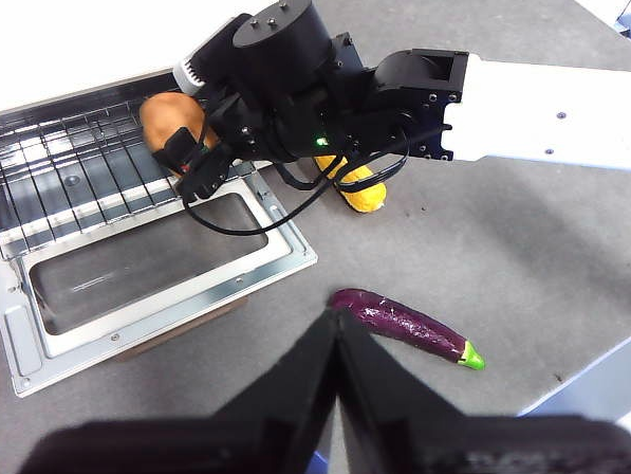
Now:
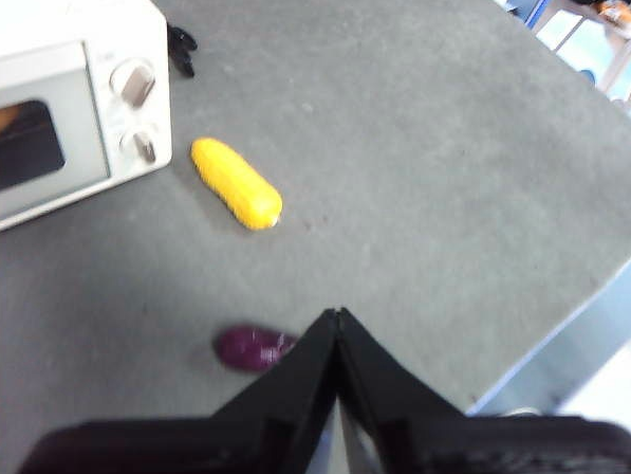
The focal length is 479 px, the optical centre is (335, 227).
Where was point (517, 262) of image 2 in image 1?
[609, 260]
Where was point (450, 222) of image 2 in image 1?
[542, 219]
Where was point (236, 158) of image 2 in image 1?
hidden
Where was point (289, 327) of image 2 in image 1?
[388, 294]
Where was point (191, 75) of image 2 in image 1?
hidden
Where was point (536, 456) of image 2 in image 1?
on the gripper
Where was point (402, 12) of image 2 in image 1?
[502, 29]
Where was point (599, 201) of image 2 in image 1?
out of view
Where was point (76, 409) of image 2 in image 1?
[219, 340]
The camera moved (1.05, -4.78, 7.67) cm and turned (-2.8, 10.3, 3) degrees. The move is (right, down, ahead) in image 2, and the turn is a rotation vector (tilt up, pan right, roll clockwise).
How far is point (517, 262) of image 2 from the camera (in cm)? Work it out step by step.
Same point in image 1: (609, 260)
Lens distortion: small
Corrected for the turn = (609, 260) rotated by (2.8, -10.3, -3) degrees = (505, 224)
Disparity in y = 224 − 262 = -38 px
Pixels from centre = 224 − 227 = -3 px
Depth = (focal length × move down − pixels from centre × move ahead) ÷ disparity = (479 × (-4.78) − (-3) × 7.67) ÷ (-38) = (-2289.62 − (-23.01)) ÷ (-38) = -2266.61 ÷ (-38) = 59.6 cm
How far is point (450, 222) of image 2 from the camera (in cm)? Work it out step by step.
Same point in image 1: (542, 219)
Lens distortion: small
Corrected for the turn = (542, 219) rotated by (2.8, -10.3, -3) degrees = (445, 189)
Disparity in y = 189 − 222 = -33 px
Pixels from centre = 189 − 227 = -38 px
Depth = (focal length × move down − pixels from centre × move ahead) ÷ disparity = (479 × (-4.78) − (-38) × 7.67) ÷ (-33) = (-2289.62 − (-291.46)) ÷ (-33) = -1998.16 ÷ (-33) = 60.6 cm
